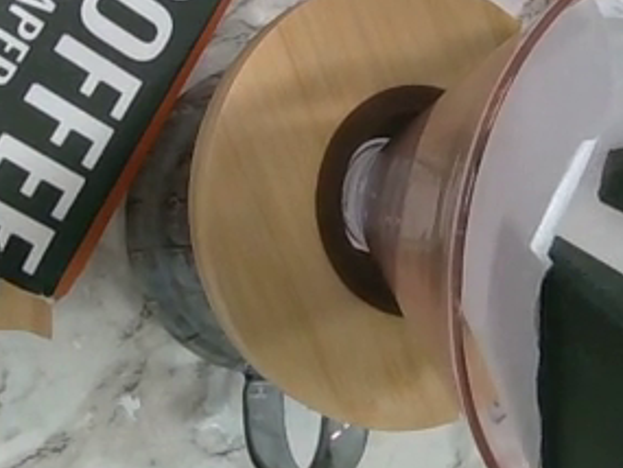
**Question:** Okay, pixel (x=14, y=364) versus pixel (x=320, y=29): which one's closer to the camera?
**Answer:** Pixel (x=320, y=29)

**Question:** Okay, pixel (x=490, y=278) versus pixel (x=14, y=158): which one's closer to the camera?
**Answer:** Pixel (x=490, y=278)

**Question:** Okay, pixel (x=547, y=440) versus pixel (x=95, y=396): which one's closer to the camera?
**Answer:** Pixel (x=547, y=440)

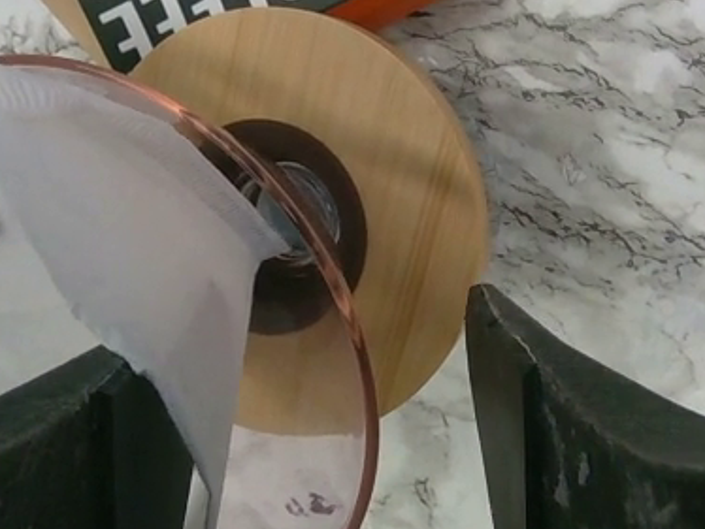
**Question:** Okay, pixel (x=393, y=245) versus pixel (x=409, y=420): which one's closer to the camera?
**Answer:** Pixel (x=393, y=245)

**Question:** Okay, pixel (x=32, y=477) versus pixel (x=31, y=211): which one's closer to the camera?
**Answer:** Pixel (x=32, y=477)

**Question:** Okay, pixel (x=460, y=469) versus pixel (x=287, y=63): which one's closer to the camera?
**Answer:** Pixel (x=287, y=63)

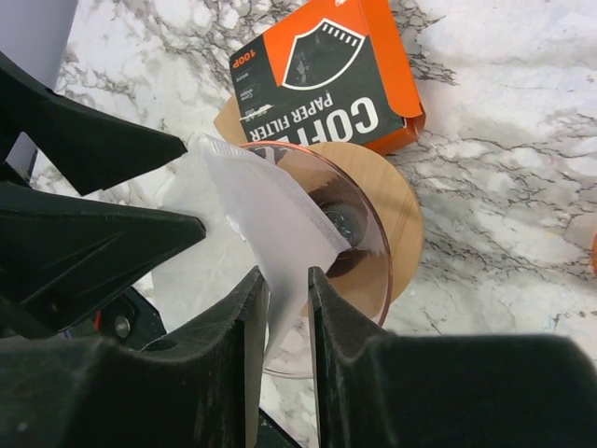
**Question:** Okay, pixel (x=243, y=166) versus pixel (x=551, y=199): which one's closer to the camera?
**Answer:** Pixel (x=243, y=166)

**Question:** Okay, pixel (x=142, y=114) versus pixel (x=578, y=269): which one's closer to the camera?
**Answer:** Pixel (x=578, y=269)

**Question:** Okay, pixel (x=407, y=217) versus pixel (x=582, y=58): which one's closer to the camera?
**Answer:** Pixel (x=407, y=217)

